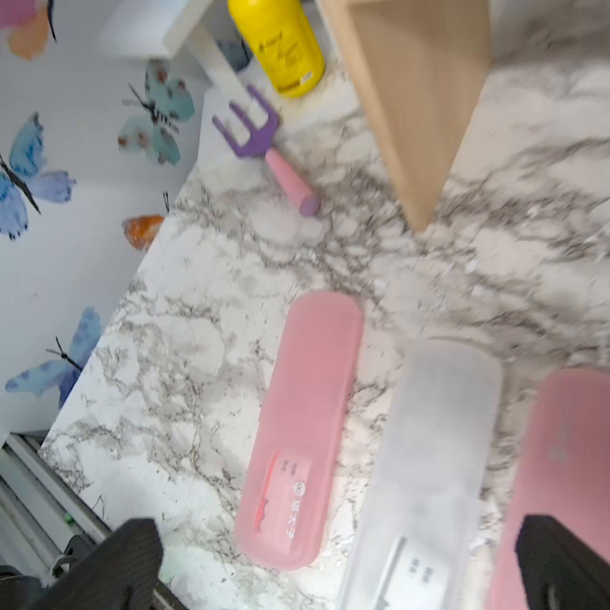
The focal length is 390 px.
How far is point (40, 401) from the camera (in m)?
0.538
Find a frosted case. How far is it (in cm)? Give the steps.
Location: (418, 520)
Endpoints: (366, 495), (476, 523)
Size in the image = sqrt((476 - 366)^2 + (523 - 495)^2) = 114 px
Physical size ≈ 8.0 cm
Depth = focal length * physical size / size in the image = 390 * 8.0 / 114 = 27.4 cm
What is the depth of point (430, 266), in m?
0.352
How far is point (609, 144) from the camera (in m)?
0.324
